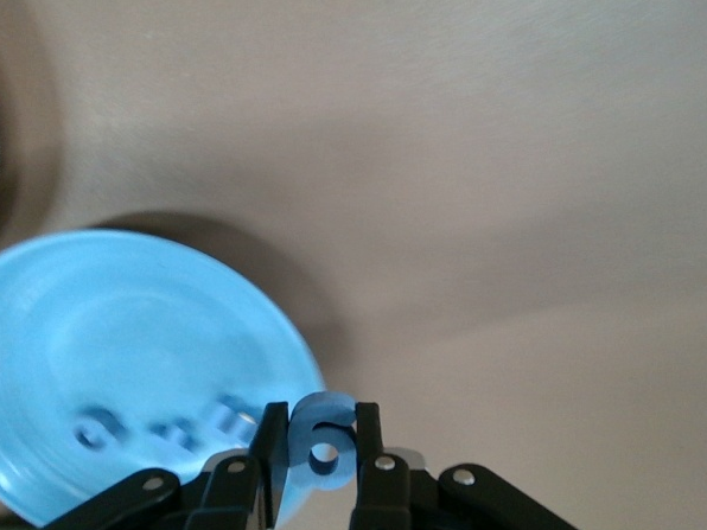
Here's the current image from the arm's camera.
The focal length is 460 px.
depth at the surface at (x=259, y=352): 0.248 m
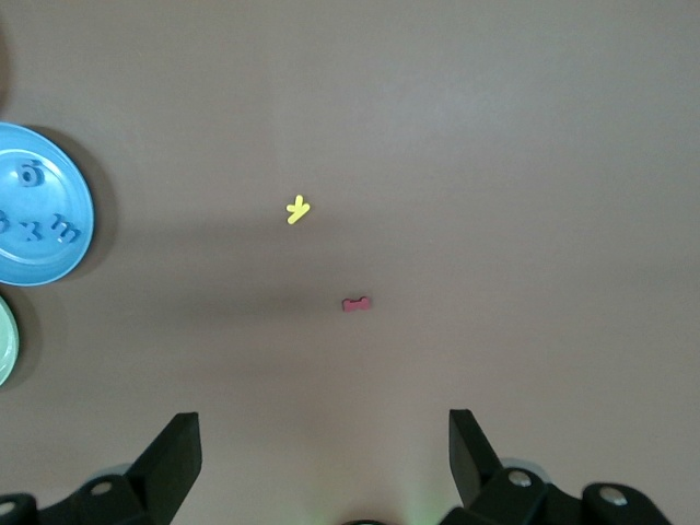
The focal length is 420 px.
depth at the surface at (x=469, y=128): 0.502 m
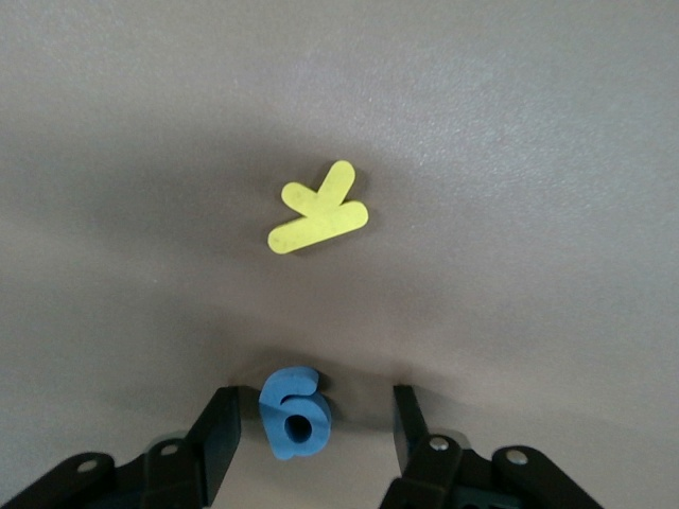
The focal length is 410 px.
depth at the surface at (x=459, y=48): 0.127 m
